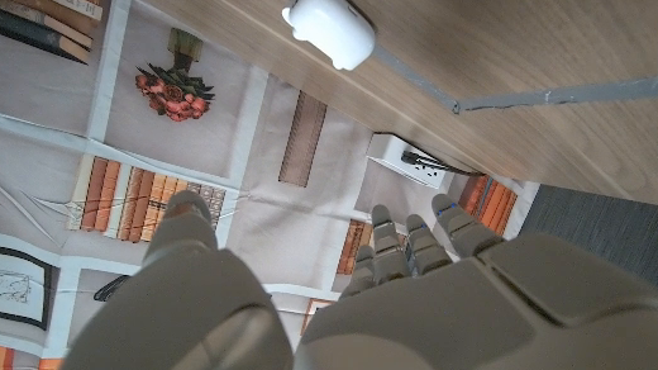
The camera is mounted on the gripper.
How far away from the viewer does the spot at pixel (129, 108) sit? ~42.2 centimeters
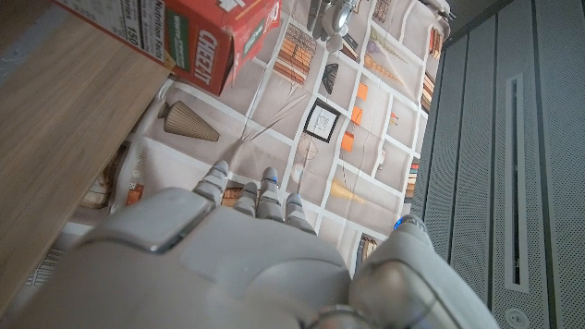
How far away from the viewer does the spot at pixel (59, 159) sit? ~30.3 centimeters
